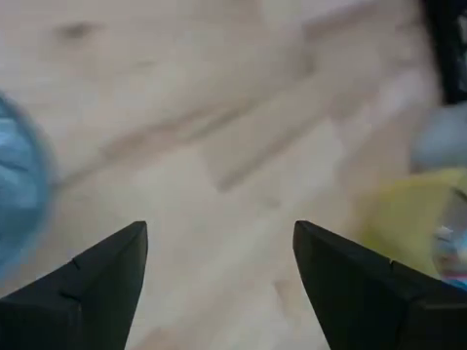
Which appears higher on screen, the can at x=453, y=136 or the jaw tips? the can at x=453, y=136
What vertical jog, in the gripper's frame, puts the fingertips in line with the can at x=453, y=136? down: 25 mm
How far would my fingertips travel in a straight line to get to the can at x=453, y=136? ~403 mm
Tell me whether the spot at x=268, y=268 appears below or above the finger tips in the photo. below
